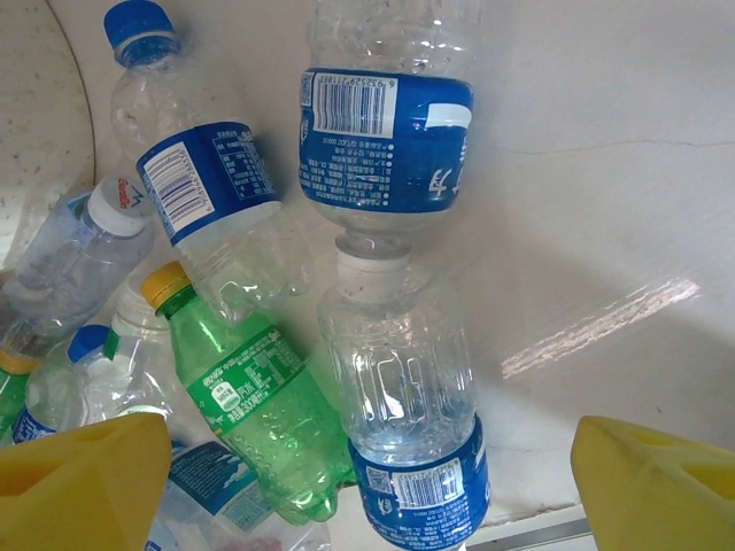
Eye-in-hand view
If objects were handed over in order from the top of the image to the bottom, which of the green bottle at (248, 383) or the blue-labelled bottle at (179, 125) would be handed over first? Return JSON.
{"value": "the blue-labelled bottle"}
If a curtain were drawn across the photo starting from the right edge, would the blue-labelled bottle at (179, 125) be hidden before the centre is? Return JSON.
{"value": "no"}
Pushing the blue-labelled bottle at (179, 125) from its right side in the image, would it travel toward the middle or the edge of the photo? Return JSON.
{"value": "the edge"}
